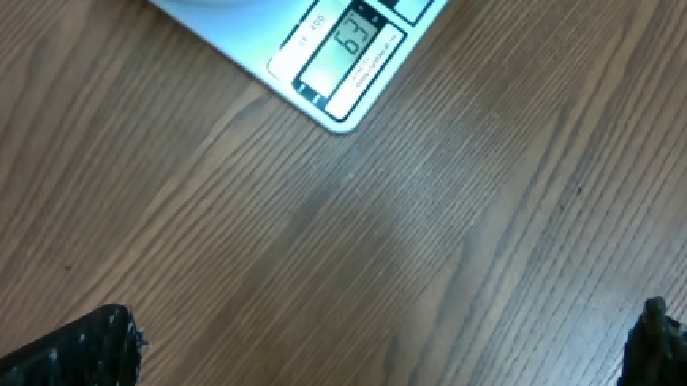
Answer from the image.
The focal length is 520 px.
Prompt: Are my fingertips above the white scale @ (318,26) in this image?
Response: no

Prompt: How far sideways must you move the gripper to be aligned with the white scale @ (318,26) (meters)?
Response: left: 0.041m

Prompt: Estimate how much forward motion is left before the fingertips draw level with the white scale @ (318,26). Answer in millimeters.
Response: 231mm

